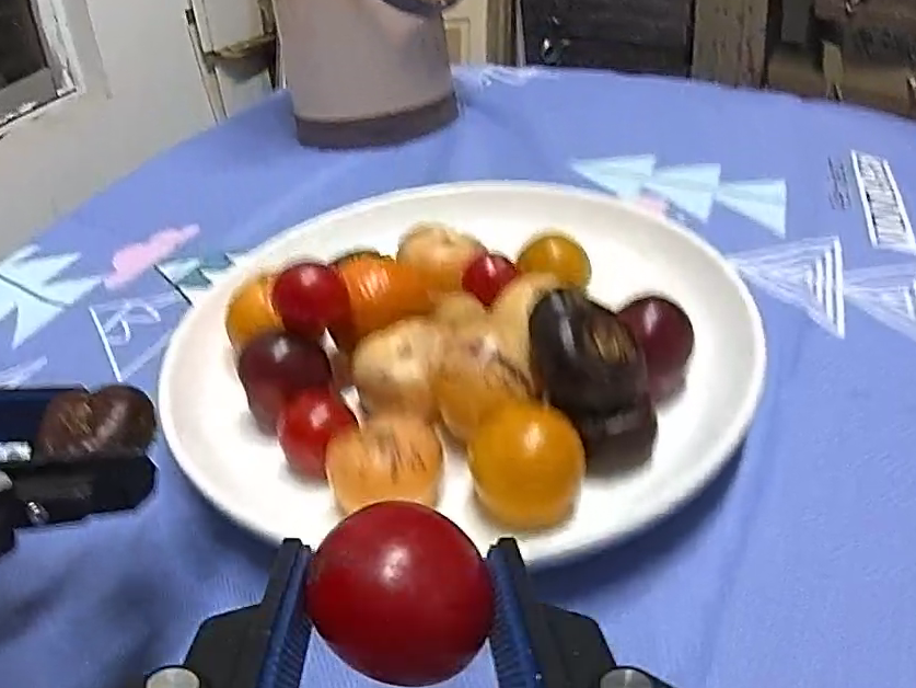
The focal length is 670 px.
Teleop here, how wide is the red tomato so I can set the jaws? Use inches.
Approximately 1.3 inches.
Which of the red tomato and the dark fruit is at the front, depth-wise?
The red tomato.
